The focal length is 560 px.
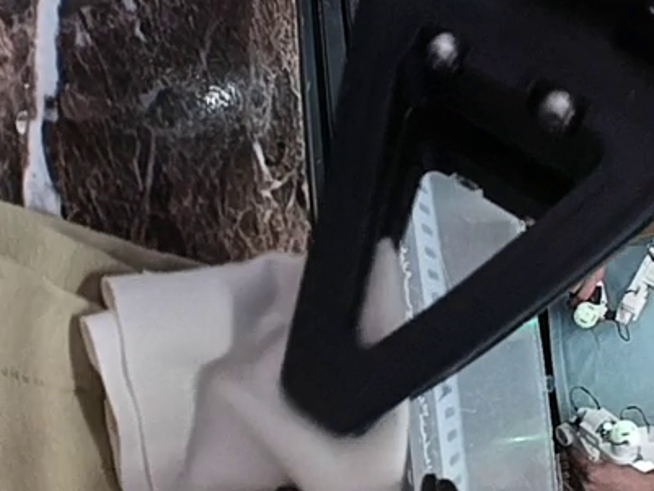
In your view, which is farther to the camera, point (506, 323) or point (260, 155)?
point (260, 155)

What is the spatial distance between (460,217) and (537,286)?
26.0 centimetres

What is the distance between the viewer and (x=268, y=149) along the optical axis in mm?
155

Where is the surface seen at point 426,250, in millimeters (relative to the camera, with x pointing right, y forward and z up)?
(47, 260, -2)

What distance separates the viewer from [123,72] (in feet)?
0.348

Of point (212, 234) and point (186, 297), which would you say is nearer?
point (186, 297)

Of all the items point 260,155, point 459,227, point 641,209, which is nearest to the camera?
point 641,209

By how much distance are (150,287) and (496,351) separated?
1.059 ft

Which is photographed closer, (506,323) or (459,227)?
(506,323)

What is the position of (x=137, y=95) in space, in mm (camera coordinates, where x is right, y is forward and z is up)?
(-40, 109, 31)

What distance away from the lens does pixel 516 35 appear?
0.079 meters

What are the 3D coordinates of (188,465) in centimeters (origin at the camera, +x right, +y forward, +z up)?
(-2.2, 8.2, -3.5)

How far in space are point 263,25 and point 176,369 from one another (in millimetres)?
119

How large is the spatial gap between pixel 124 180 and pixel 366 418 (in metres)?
0.062

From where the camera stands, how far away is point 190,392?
0.274 feet

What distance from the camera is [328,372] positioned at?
8.8cm

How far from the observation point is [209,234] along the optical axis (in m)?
0.124

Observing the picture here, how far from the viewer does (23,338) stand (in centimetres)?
6.8

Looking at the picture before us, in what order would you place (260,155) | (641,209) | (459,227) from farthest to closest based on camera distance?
(459,227)
(260,155)
(641,209)

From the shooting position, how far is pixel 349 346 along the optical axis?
89 millimetres

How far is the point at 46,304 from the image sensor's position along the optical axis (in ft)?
0.235

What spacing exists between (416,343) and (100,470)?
0.171 ft
